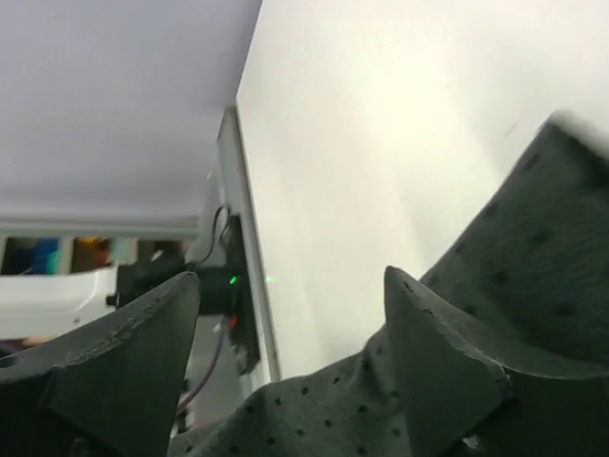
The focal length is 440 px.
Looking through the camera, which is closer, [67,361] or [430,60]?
[67,361]

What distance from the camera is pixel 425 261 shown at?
21.4cm

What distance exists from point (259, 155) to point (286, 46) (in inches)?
5.03

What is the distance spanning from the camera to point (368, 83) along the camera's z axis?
0.895 feet

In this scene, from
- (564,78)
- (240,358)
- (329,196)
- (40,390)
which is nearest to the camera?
(40,390)

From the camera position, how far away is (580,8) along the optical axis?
0.465 ft

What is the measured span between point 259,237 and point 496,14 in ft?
1.169

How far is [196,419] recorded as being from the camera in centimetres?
72.6

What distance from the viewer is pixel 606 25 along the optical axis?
13.4 cm

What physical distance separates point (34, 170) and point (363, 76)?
0.651 metres

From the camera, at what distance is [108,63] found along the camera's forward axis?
1.903 ft

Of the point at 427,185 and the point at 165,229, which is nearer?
the point at 427,185

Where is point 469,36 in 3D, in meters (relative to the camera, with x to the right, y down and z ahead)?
(0.073, -0.085, 0.190)

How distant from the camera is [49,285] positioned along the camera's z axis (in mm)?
441

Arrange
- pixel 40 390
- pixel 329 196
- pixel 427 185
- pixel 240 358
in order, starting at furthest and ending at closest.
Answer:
pixel 240 358
pixel 329 196
pixel 427 185
pixel 40 390

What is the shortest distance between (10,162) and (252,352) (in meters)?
0.530

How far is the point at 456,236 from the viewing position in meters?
0.195

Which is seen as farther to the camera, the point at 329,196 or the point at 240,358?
the point at 240,358

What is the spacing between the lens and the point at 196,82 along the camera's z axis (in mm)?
631

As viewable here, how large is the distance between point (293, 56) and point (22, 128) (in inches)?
18.64

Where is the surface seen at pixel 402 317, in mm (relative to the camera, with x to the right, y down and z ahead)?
(27, 24, 119)

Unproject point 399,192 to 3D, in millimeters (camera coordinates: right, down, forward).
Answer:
(52, -20, 238)

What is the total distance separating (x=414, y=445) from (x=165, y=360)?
0.217 feet
